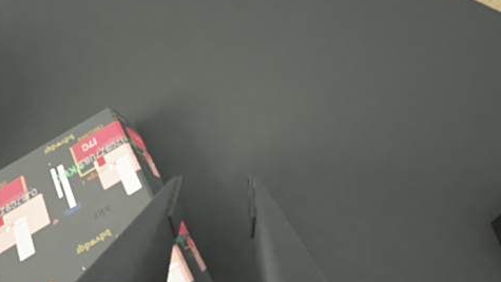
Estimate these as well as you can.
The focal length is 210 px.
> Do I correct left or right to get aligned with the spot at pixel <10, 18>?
left
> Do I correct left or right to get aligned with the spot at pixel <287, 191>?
right
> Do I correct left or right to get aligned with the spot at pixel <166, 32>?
left
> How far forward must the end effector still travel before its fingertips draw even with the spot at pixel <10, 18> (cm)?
16.1
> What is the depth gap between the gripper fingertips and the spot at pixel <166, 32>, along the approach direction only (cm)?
12.4
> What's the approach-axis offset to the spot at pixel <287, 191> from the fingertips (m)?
0.013
